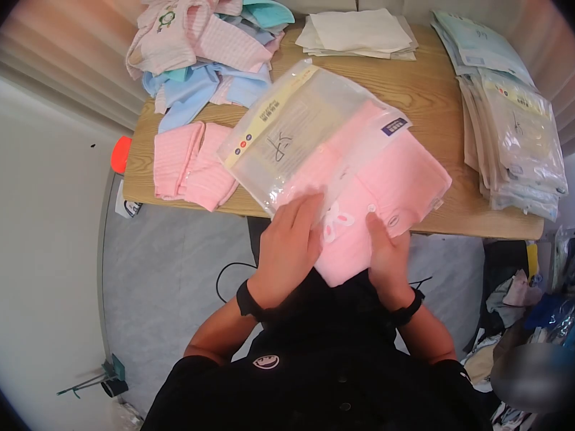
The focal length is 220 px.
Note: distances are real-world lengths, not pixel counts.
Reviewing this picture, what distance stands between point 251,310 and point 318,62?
21.24 inches

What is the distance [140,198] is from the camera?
505 mm

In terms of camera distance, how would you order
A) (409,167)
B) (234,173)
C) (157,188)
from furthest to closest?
(157,188)
(234,173)
(409,167)

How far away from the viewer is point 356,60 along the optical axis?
407mm

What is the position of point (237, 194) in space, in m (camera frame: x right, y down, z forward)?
(-0.100, -0.042, 0.434)

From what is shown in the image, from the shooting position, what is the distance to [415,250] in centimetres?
97.5

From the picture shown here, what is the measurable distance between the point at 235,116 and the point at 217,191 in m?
0.191

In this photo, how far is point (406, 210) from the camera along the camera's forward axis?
0.276 meters

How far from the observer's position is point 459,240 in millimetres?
934

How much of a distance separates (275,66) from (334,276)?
1.601 feet

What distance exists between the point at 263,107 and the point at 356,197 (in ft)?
0.779

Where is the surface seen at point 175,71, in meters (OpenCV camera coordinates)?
(-0.284, -0.361, 0.416)

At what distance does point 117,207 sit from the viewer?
157.7 centimetres

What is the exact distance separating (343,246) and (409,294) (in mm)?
128

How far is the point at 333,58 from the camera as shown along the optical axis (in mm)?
423

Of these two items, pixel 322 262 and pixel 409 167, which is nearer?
pixel 409 167

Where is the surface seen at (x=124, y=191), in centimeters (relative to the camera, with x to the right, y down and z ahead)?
(-48.1, -6.7, 51.9)

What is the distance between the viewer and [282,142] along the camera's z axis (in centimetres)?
36.4

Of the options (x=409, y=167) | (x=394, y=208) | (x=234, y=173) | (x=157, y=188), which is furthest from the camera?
(x=157, y=188)

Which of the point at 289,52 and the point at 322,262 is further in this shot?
the point at 289,52

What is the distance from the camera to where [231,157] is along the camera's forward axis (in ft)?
1.319

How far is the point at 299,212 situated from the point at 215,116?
35.4 cm
